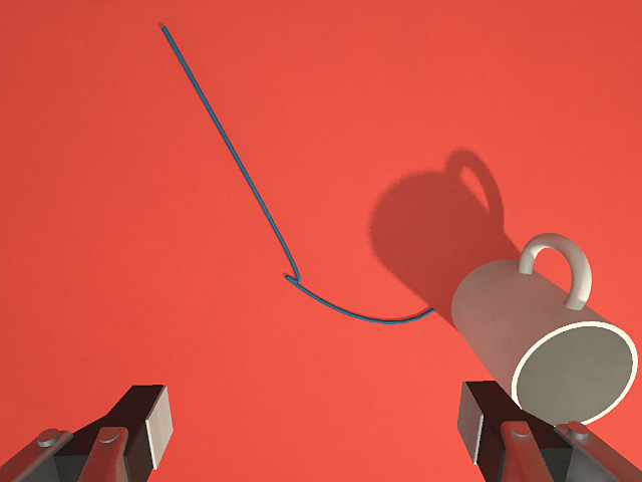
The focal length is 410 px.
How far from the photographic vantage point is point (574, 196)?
12.03 inches

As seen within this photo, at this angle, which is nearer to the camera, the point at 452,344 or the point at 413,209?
the point at 413,209

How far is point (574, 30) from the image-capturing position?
0.877ft

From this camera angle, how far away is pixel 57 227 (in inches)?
11.19

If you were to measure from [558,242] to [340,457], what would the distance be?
0.868ft

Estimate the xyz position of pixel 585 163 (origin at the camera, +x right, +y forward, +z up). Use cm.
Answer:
(19.4, 29.8, 5.7)

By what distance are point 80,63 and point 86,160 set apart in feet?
0.20

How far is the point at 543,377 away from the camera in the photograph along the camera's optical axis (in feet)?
0.97

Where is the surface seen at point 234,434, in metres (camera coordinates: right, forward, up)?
(-0.076, 0.355, -0.169)

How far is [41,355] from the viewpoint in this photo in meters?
0.32

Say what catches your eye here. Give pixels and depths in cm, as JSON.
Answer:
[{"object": "mug", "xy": [534, 312], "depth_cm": 24.9}]

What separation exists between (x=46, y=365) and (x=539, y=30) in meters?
0.43

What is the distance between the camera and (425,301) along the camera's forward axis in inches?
12.83

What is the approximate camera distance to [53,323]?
0.31 m

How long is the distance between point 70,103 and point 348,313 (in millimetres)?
240

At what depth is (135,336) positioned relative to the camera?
12.47 inches
